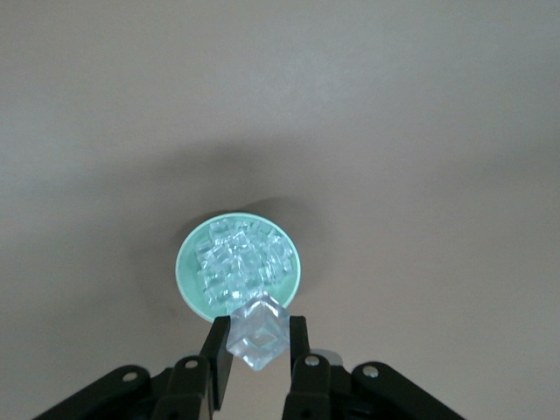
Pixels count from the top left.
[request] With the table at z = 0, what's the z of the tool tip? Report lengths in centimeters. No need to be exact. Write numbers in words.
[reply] twenty-five centimetres
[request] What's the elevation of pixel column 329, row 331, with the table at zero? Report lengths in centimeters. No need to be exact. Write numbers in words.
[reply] zero centimetres
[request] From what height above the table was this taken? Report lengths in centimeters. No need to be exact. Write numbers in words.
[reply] thirty-nine centimetres
